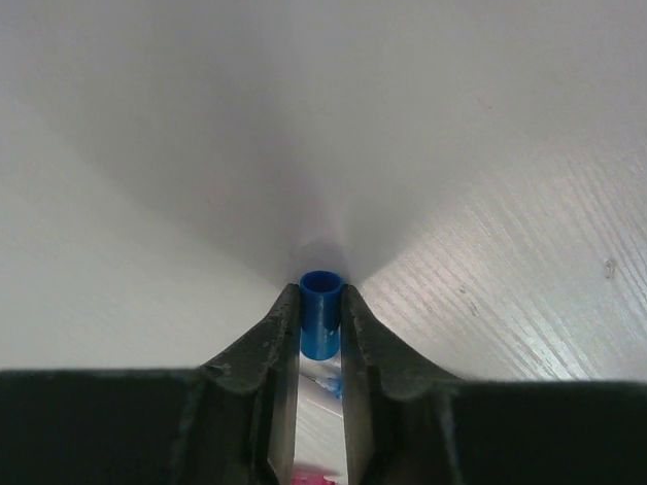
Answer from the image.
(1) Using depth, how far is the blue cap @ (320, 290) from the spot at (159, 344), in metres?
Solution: about 0.080 metres
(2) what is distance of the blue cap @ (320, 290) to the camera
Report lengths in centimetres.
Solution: about 14.4 centimetres
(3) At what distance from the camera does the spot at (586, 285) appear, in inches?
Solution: about 5.4 inches
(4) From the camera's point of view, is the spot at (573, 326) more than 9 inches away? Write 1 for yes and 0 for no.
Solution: 0
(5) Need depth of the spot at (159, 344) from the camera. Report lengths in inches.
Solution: about 6.8 inches
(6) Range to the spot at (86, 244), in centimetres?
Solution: about 15.1 centimetres
